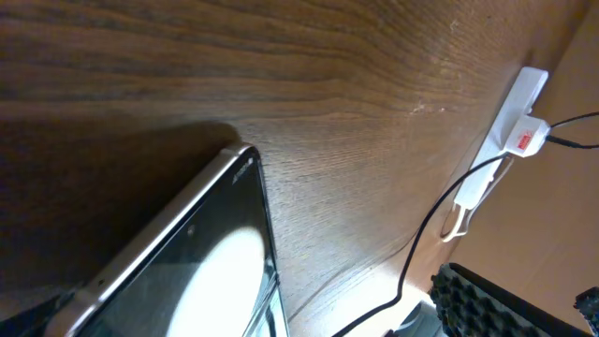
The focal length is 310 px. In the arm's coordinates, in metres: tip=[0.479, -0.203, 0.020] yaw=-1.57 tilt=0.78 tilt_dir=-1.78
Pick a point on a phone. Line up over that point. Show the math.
Phone: pixel (188, 284)
Spot straight below the gripper: (247, 231)
Offset right in the picture ~ -0.026 m
Offset up in the picture ~ -0.002 m
Picture right, in the arm's axes = (cos(yaw), sin(yaw)) = (cos(-1.57), sin(-1.57)) = (0.001, -1.000)
Picture up, in the arm's axes = (-sin(yaw), cos(yaw)) = (1.000, 0.001)
Move = offset right * picture right + offset up * picture up = -0.026 * (0.001, -1.000) + (-0.002) * (1.000, 0.001) = (-0.002, 0.026) m
New position = tip + move = (0.479, -0.203) + (-0.002, 0.026) = (0.477, -0.177) m
Length of the move = sqrt((-0.002)**2 + 0.026**2) = 0.026 m
Lined up to begin with (within 0.02 m)? 0.026 >= 0.02, so no
